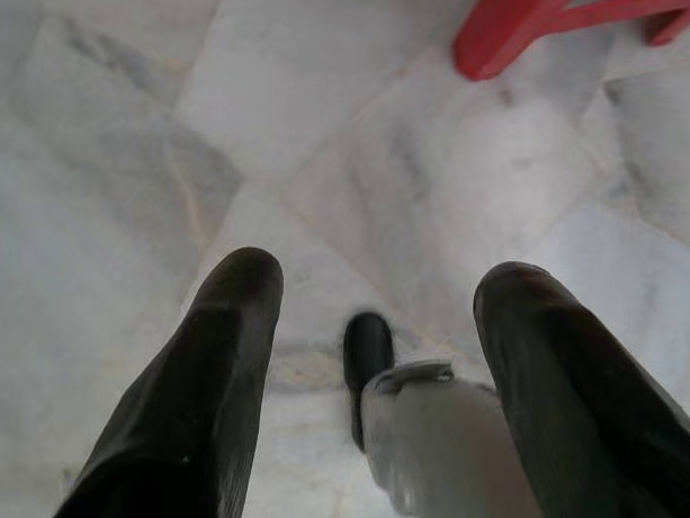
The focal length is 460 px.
What distance separates the point at (496,142) from the camera? Measure in cm. Number only. -> 65.9
For this image, is the point at (32,364) less than 33 cm away from the camera? (yes/no) -> No
How far is the point at (270,178) from me, looking through this camera? Measure in cm. Number only. -> 63.8
